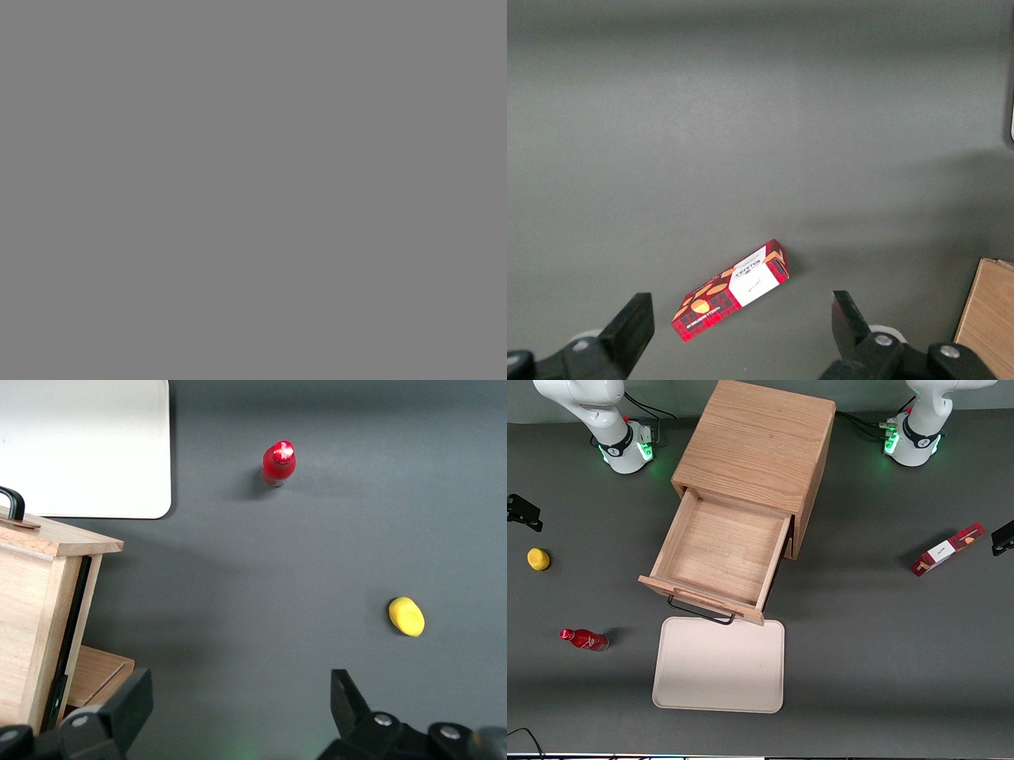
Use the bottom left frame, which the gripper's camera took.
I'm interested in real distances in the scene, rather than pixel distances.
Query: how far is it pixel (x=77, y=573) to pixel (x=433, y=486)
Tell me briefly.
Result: Pixel (x=77, y=573) and pixel (x=433, y=486) sit about 628 mm from each other.
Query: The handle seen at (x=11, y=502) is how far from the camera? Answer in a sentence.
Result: The distance from the camera to the handle seen at (x=11, y=502) is 332 mm.
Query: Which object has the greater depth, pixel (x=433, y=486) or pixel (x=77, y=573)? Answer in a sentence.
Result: Of pixel (x=433, y=486) and pixel (x=77, y=573), the more remote from the camera is pixel (x=433, y=486).
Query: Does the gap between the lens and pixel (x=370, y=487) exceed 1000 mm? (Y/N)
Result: N
